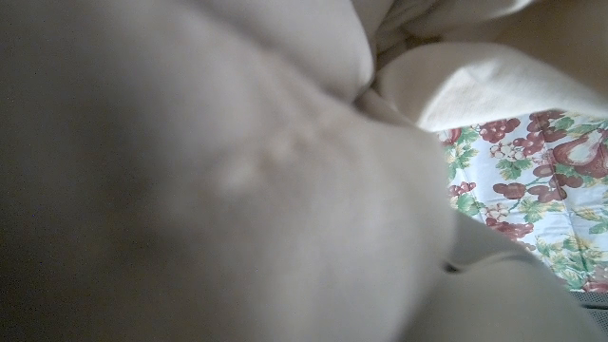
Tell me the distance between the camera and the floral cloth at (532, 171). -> 459 millimeters
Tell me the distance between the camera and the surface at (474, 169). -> 517 millimeters
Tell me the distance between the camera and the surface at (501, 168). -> 489 millimeters
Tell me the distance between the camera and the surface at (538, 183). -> 463 millimeters
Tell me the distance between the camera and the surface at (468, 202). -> 558 millimeters
